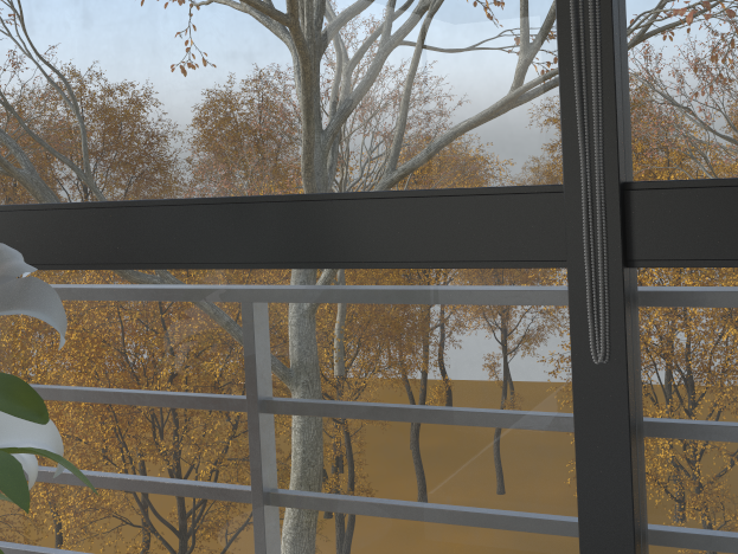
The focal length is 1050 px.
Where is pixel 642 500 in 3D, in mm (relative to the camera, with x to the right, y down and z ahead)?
(1069, 869, 4148)

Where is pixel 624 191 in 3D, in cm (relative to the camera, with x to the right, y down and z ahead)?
(28, -9, 113)

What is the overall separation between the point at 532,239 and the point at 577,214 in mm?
68

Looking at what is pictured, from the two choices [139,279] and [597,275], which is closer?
[597,275]

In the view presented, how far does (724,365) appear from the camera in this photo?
1852 inches

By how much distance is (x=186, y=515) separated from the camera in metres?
36.9

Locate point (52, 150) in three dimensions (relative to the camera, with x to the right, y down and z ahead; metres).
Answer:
(-3.91, -1.56, 13.03)

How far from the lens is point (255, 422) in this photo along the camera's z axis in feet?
16.4

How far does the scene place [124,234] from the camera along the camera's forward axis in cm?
143

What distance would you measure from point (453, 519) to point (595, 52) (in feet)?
12.7

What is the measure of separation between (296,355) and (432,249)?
12680 millimetres

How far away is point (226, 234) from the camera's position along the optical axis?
1.36 metres

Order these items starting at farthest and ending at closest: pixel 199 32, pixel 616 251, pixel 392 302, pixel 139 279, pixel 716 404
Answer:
pixel 716 404 > pixel 139 279 > pixel 392 302 > pixel 199 32 > pixel 616 251

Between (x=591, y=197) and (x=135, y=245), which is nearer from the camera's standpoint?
(x=591, y=197)

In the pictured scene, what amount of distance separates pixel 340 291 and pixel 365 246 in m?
3.83

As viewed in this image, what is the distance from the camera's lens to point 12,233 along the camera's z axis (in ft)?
4.97

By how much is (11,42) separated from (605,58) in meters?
2.94

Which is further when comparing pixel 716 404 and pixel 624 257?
pixel 716 404

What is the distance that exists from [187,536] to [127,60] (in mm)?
35682

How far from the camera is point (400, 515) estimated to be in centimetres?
483

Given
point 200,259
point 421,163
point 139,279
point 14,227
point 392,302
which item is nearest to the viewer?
point 200,259

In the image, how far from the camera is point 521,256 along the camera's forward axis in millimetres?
1187

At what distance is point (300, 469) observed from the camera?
13961 mm
